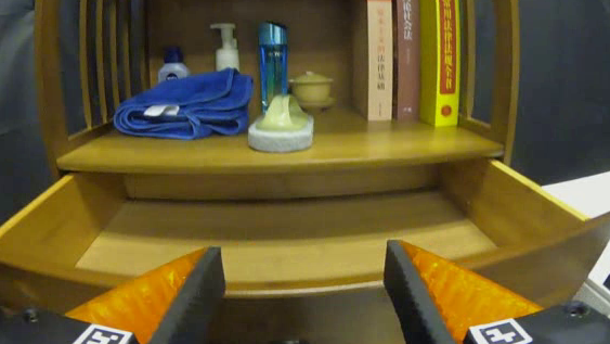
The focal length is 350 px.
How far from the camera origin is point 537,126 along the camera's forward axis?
0.989 meters

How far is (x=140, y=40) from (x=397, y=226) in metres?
0.594

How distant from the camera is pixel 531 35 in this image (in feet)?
2.845

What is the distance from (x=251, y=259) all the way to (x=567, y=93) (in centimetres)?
117.5

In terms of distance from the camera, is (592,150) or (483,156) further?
(592,150)

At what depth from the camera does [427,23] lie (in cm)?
47.3

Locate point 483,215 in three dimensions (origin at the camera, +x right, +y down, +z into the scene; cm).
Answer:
(23.1, 7.4, 42.0)

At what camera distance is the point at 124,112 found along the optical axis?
1.473ft

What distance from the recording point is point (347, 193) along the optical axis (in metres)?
0.536

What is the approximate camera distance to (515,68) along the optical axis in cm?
34.5

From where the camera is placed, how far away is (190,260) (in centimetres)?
13.9

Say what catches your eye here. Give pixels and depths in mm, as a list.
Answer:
- towel stand small bottles [224,48]: 620 mm
- tall blue bottle [272,61]: 617 mm
- small lidded cup [312,89]: 616 mm
- countertop [377,143]: 429 mm
- folded blue towel [187,104]: 463 mm

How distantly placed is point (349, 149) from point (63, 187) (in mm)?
339

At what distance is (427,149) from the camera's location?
0.400 metres

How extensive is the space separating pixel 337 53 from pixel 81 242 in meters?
0.596

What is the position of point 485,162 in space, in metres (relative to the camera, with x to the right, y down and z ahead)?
(0.226, -0.006, 0.405)

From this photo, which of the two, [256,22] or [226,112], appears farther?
[256,22]

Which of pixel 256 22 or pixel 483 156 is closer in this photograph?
pixel 483 156
